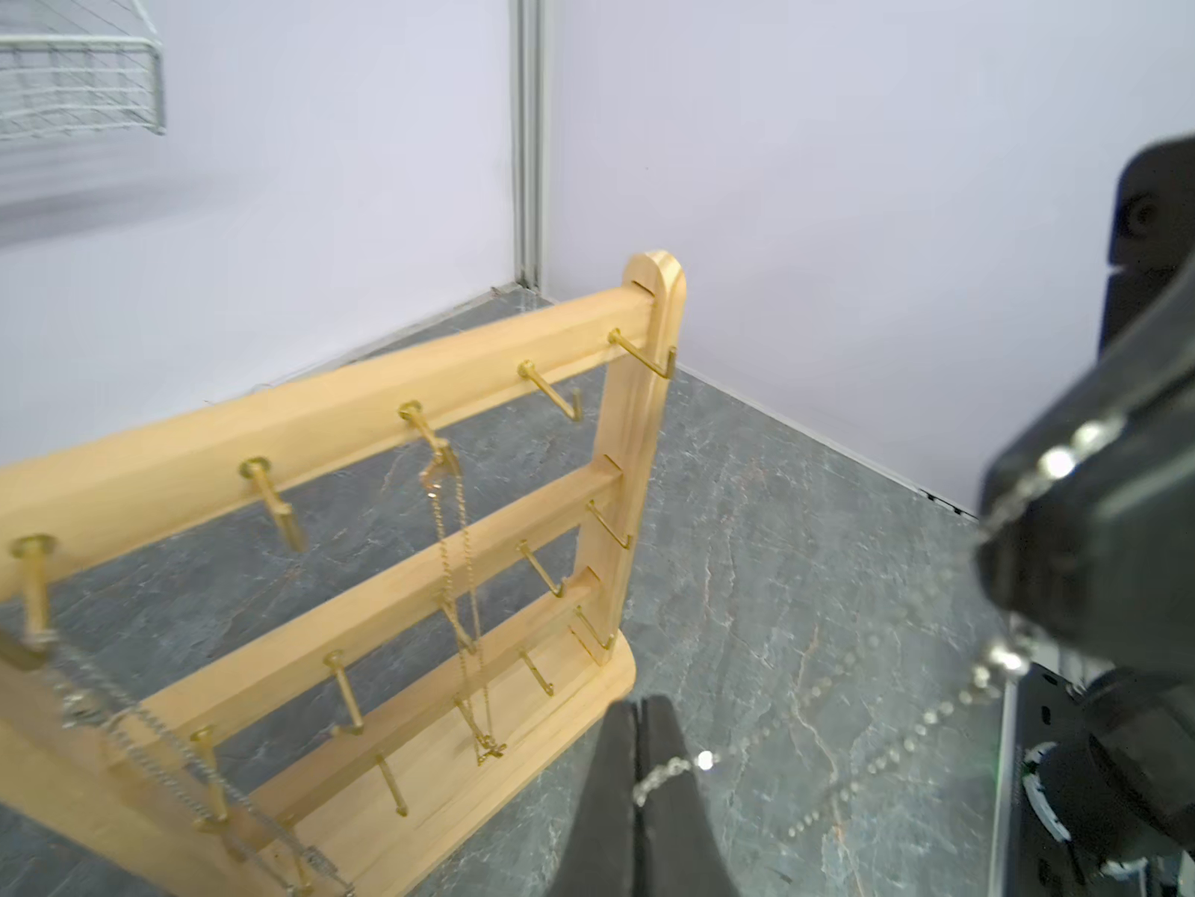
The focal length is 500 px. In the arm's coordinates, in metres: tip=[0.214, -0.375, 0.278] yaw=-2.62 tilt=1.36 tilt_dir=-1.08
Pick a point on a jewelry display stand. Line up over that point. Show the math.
Jewelry display stand: at (370, 403)
Going straight down, the gripper lands: below the picture
Error right in the picture: about -0.076 m
Error up in the picture: about 0.080 m
Picture right, in the arm's axes = (cos(yaw), sin(yaw)) = (cos(-2.62), sin(-2.62)) = (-0.867, -0.498)
Picture up, in the arm's axes = (-sin(yaw), cos(yaw)) = (0.498, -0.867)
Move = error right * picture right + error up * picture up = -0.076 * (-0.867, -0.498) + 0.080 * (0.498, -0.867) = (0.106, -0.032) m
Target = tip + move = (0.214, -0.375) + (0.106, -0.032) = (0.320, -0.407) m
Distance to move = sqrt(0.106^2 + (-0.032)^2) = 0.111 m
Lined up to begin with (within 0.02 m)? 0.111 >= 0.02, so no
